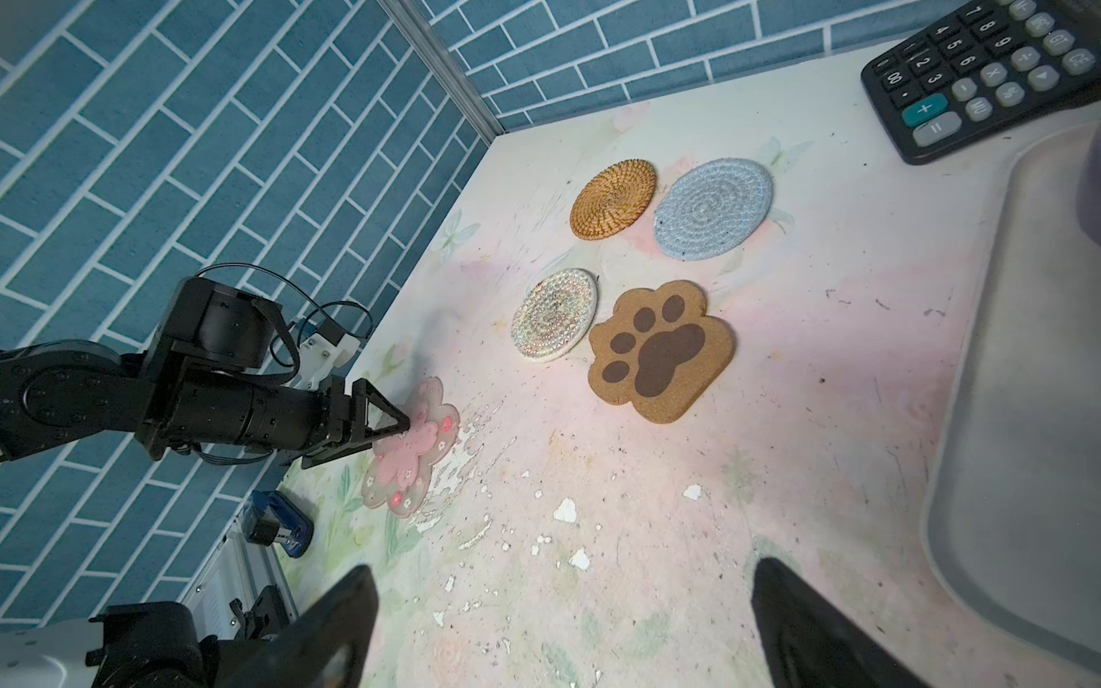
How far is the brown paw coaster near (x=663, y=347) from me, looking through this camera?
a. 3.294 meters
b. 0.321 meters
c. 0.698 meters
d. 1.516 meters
b
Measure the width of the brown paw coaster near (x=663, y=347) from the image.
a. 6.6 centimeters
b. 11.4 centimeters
b
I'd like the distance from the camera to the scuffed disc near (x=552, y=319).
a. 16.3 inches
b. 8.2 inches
a
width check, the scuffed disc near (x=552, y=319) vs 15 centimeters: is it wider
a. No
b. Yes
a
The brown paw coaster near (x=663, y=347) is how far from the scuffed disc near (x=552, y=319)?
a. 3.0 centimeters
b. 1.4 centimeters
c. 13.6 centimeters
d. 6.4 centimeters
c
